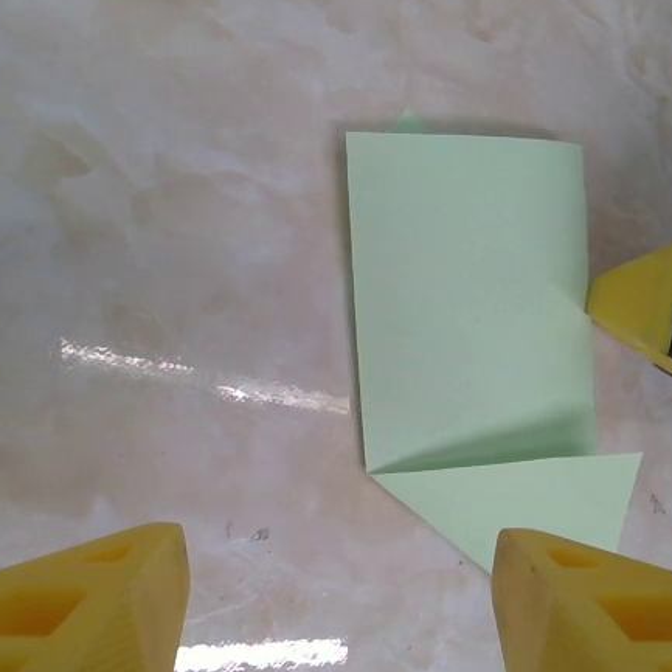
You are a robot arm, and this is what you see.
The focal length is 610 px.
1. What depth would a depth sensor at the camera report for the paper located at (474, 334)? I need it in m. Number only.
0.207
2. How far should the hand move laterally to line up with the paper located at (474, 334)? I need it in m.
0.044 right
